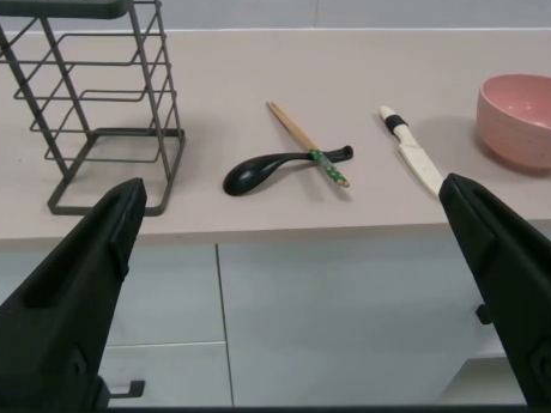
1. what is distance between the spot at pixel (222, 335) and the spot at pixel (362, 292)
I need it in centimeters.
About 20.0 centimetres.
2. What's the front-to-back distance from the spoon at (249, 175) to the spot at pixel (374, 91), relative to the camera? I need it in centimeters.
About 21.3 centimetres.
3. i need the depth for the spot at pixel (339, 174)
I need it in centimeters.
About 40.8 centimetres.
4. depth from camera for the spot at pixel (371, 137)
I need it in centimeters.
About 51.8 centimetres.
5. how much deeper in the frame is the spot at pixel (222, 335) than the spot at pixel (355, 256)
I need it in centimeters.
About 9.8 centimetres.
6. Checking: how far is the spoon at (249, 175) from the spot at pixel (374, 91)? I need it in centimeters.
About 31.9 centimetres.
7. Report the depth value at the spot at pixel (91, 138). I need it in centimeters.
About 48.4 centimetres.
